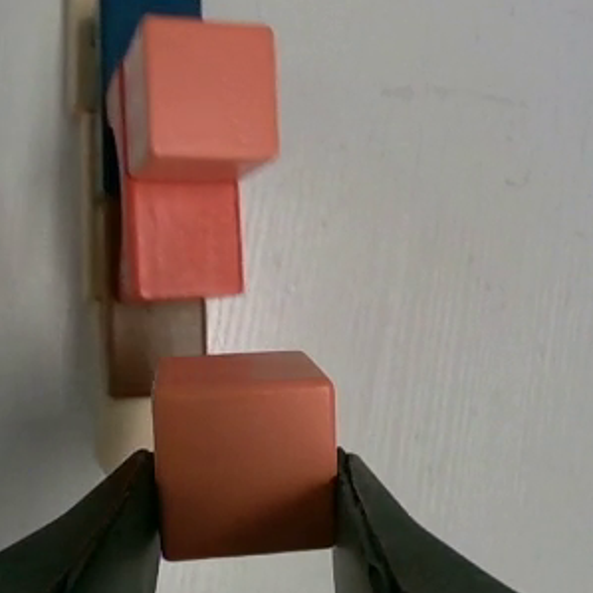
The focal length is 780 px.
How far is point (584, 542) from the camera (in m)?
0.340
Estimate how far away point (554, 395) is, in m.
0.328
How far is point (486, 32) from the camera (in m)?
0.305
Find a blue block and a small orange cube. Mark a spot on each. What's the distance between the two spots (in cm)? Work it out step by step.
Blue block: pixel (125, 4), depth ≈ 21.9 cm
Small orange cube: pixel (199, 80), depth ≈ 16.9 cm
Gap in the image plane ≈ 4.9 cm
Depth gap = 21.9 - 16.9 = 5.0 cm
Straight-line distance = √(gap in the image plane² + depth gap²) = √(4.9² + 5.0²) = 7.0 cm
